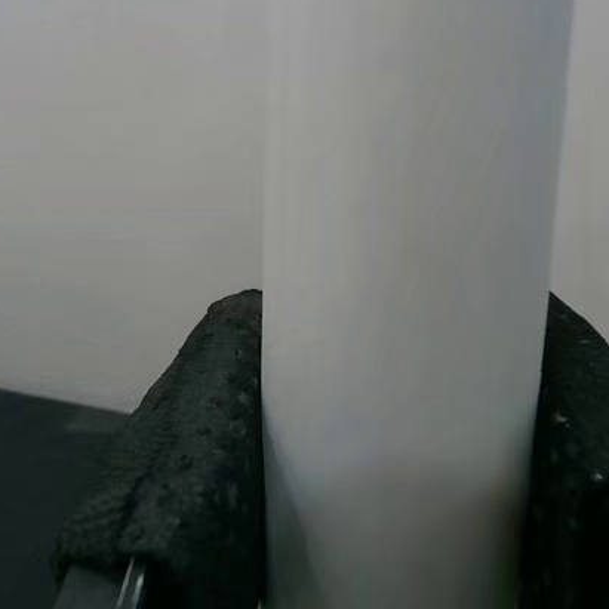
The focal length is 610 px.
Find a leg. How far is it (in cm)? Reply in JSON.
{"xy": [406, 270], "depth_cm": 5.8}
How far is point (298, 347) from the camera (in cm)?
6.3
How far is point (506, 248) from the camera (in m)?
0.06
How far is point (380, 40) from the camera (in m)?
0.06
